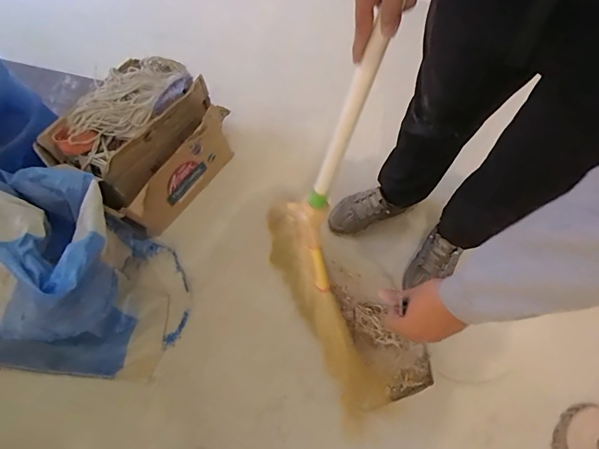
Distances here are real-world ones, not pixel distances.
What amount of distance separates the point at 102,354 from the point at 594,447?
1207mm

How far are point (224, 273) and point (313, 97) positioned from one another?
25.79 inches

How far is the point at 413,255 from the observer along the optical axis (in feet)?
3.65

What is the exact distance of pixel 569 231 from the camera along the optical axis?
307mm

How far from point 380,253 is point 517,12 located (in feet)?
2.44

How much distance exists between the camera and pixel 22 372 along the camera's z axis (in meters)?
1.07

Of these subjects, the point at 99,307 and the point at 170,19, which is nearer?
the point at 99,307

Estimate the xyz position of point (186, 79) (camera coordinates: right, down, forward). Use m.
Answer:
(-0.306, -0.397, 1.090)

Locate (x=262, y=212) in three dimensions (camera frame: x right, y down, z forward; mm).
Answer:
(-110, -37, 1194)

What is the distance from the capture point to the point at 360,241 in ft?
3.77

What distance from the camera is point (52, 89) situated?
1.35 meters

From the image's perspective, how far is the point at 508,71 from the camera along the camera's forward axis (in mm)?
542

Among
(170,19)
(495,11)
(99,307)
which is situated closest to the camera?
(495,11)

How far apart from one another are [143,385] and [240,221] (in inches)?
19.84

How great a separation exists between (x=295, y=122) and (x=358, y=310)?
0.65 meters

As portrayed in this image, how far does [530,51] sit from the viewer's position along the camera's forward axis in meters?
0.44

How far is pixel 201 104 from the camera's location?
3.688ft

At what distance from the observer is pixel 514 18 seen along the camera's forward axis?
48.3 cm

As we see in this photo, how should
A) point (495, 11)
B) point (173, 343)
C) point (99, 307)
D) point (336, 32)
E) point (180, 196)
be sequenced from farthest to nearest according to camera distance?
point (336, 32)
point (180, 196)
point (173, 343)
point (99, 307)
point (495, 11)

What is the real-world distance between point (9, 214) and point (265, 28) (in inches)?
37.48

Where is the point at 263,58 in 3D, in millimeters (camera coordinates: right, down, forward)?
(-120, -562, 1333)

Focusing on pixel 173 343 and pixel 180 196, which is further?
pixel 180 196

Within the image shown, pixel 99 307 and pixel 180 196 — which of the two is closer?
pixel 99 307
